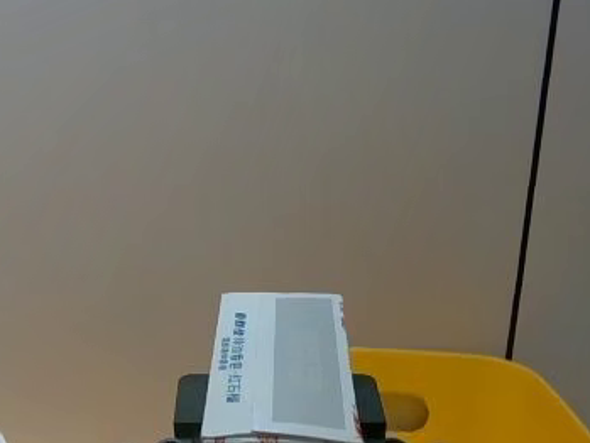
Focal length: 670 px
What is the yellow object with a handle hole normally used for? Holding or carrying things
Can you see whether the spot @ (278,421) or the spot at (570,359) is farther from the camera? The spot at (570,359) sits farther back.
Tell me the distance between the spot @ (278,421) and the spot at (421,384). 31.0 cm
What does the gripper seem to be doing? Holding a small box
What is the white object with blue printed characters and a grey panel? A small carton
